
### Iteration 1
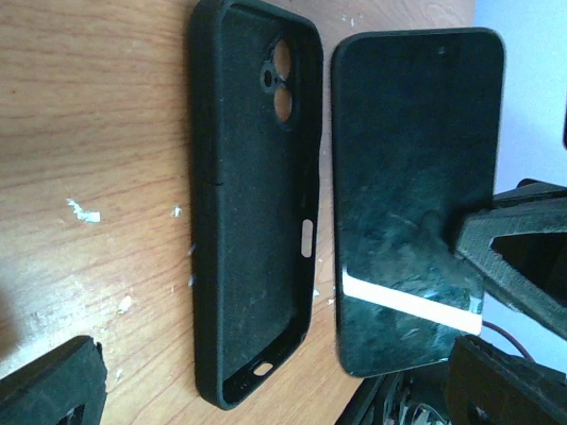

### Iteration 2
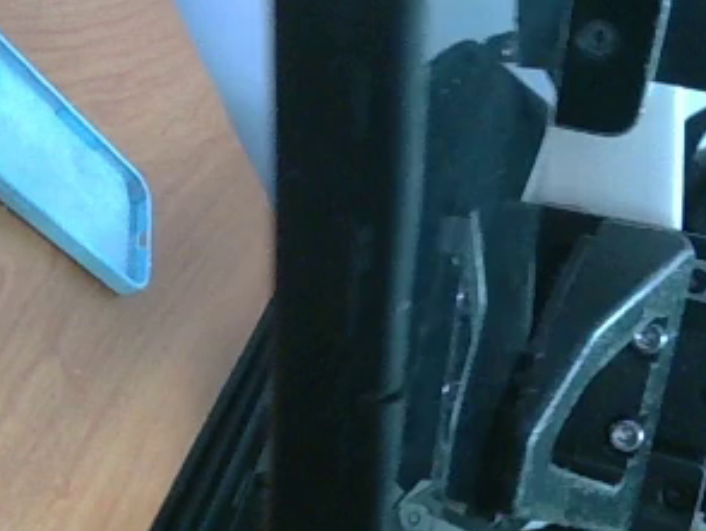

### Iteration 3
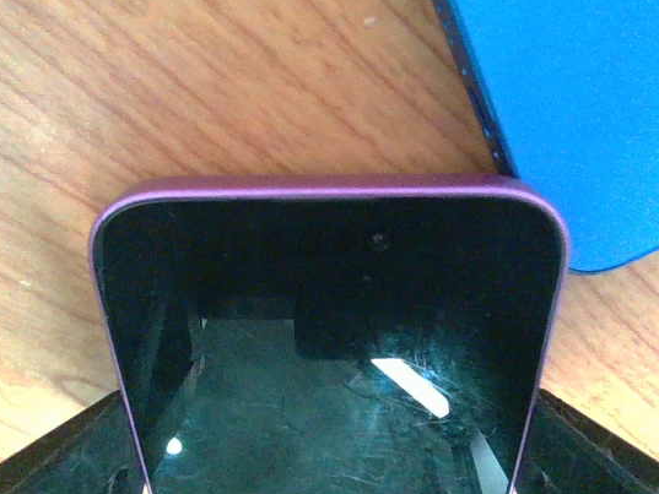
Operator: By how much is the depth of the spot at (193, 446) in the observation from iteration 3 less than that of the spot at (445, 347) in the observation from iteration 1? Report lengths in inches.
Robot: 4.0 in
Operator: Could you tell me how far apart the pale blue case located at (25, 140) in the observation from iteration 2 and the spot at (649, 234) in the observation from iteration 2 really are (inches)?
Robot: 12.7 in
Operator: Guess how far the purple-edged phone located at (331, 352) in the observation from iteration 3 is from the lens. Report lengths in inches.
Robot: 3.2 in
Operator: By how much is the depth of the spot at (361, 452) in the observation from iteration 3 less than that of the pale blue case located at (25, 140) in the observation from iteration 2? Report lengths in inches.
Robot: 13.4 in
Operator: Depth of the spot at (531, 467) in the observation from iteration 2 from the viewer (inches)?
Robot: 5.9 in
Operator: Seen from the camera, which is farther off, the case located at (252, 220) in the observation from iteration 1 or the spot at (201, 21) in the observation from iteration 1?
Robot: the case located at (252, 220) in the observation from iteration 1
